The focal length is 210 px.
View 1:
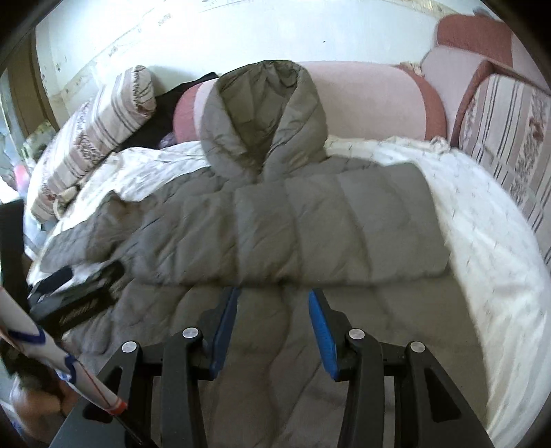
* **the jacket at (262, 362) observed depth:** 15.8 centimeters
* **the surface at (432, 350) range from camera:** 12.3 centimeters
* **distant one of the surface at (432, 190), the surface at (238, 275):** The surface at (432, 190)
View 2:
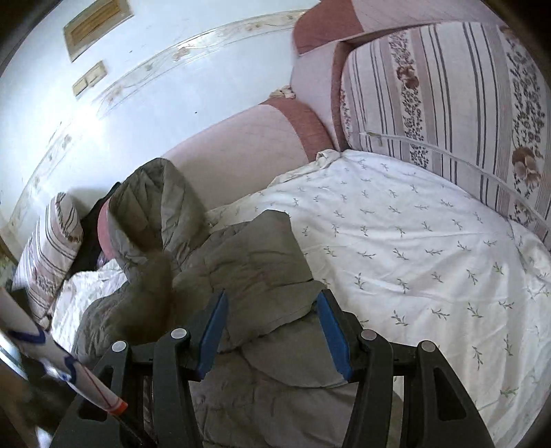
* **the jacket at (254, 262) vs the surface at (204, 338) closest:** The surface at (204, 338)
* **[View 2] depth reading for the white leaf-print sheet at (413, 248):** 25.0 centimeters
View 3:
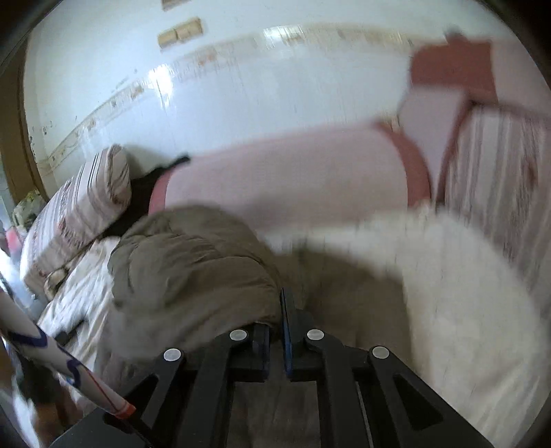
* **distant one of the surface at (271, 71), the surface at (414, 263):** The surface at (271, 71)
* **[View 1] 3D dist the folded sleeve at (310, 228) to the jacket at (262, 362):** 14.7 centimeters
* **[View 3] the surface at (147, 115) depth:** 61.2 centimeters
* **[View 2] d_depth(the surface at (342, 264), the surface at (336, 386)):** 14.0 centimeters
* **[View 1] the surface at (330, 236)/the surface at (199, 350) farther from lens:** The surface at (330, 236)
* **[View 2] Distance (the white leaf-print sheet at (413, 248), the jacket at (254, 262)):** 22.4 centimeters
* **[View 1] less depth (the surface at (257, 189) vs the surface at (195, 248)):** The surface at (195, 248)
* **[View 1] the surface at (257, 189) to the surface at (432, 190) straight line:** 31.5 centimeters
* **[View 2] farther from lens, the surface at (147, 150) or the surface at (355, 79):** The surface at (147, 150)
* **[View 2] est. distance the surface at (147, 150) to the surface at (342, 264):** 80.4 centimeters
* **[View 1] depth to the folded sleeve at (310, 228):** 23.2 centimeters
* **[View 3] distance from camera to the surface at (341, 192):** 47.1 centimeters
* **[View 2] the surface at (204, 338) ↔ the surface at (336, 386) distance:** 13.5 centimeters
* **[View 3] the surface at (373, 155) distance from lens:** 46.5 centimeters
